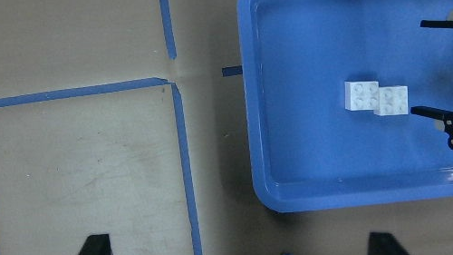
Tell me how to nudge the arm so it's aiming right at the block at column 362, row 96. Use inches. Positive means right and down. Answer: +6.2, -0.4
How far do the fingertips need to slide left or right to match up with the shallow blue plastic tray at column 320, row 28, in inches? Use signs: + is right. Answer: +4.5
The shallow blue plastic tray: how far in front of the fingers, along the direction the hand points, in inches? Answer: 13.4
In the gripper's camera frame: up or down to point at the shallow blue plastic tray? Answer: up
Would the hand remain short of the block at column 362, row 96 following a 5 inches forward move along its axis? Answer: Yes
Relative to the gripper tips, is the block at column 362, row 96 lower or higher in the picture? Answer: Higher
